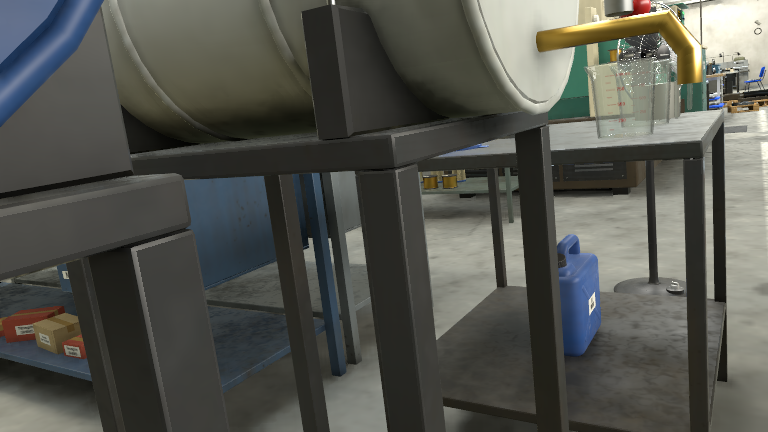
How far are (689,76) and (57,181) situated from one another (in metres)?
0.523

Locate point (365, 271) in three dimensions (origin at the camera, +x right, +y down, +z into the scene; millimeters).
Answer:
(-85, 254, 2669)

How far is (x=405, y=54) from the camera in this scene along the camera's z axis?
54.2 centimetres

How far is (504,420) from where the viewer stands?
1669mm

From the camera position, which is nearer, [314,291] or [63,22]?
[63,22]

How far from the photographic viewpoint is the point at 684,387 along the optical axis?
4.117 ft

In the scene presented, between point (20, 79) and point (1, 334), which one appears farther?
point (1, 334)

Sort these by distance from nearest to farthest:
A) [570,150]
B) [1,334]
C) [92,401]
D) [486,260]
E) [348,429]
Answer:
[570,150] → [348,429] → [92,401] → [1,334] → [486,260]

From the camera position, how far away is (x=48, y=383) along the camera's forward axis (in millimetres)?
2323

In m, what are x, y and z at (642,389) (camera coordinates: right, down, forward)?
(0.561, 0.377, 1.267)

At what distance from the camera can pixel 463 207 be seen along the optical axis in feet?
16.550

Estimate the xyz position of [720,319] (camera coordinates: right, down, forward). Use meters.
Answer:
(0.907, 0.279, 1.574)

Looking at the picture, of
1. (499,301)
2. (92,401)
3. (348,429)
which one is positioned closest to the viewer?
(348,429)

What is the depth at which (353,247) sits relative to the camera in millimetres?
4039

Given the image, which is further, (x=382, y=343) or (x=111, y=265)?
(x=382, y=343)

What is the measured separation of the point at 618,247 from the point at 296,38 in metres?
3.054

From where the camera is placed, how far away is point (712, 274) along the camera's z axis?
104.62 inches

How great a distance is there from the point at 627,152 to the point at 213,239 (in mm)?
1129

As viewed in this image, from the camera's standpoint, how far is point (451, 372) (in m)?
1.453

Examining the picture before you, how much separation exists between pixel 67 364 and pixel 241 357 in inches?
24.72

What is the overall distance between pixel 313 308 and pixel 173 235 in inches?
77.76

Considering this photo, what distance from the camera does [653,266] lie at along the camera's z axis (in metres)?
2.497

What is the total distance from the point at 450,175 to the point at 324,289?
104.35 inches
